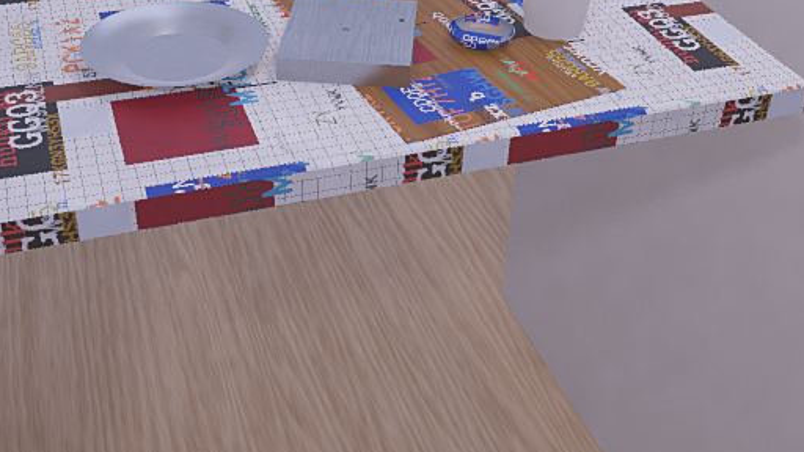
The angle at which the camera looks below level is 37 deg.
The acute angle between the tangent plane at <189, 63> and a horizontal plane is 0 deg.
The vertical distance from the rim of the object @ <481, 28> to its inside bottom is 1.0 cm.
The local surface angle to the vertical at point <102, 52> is 66 deg.
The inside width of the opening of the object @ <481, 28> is 5.5 cm.
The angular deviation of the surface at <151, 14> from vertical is 67 deg.
